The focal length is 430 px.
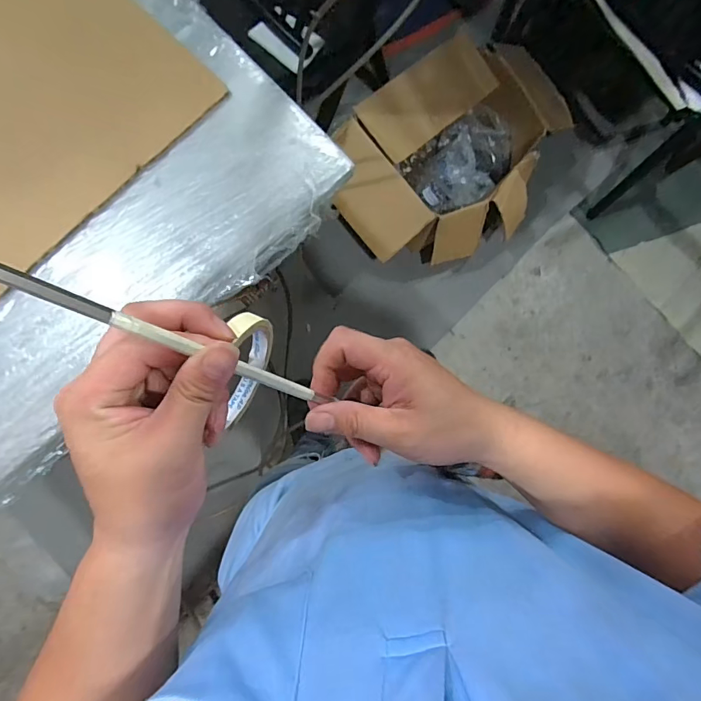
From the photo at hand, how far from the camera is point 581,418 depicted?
1363 mm

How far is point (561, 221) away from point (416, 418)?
1.457m

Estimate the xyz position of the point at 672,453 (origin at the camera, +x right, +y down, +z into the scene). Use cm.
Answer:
(105.6, 33.9, 140.4)

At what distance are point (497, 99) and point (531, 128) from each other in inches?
5.36

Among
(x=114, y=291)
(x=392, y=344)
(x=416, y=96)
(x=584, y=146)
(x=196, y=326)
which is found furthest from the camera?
(x=584, y=146)

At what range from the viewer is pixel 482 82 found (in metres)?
1.252

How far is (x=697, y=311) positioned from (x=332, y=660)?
72.84 inches

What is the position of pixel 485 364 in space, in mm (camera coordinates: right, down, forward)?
(438, 46, 1382)

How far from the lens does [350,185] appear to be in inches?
46.80

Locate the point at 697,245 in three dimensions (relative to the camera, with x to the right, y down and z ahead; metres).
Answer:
(1.198, -0.363, 1.477)

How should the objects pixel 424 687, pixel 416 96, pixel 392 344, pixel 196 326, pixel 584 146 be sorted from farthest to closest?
1. pixel 584 146
2. pixel 416 96
3. pixel 392 344
4. pixel 196 326
5. pixel 424 687

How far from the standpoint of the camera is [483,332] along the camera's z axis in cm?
140.6

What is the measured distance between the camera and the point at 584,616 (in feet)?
0.688

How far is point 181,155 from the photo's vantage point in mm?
622

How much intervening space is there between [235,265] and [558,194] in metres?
1.284

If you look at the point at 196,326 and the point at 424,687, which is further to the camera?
the point at 196,326

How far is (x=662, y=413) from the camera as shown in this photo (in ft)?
4.551

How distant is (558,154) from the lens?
1.418 meters

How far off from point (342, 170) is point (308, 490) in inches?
18.68

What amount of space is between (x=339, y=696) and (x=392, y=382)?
160 millimetres

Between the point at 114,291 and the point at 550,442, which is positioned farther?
the point at 114,291

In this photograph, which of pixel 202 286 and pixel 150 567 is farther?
pixel 202 286

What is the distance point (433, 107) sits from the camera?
48.33 inches
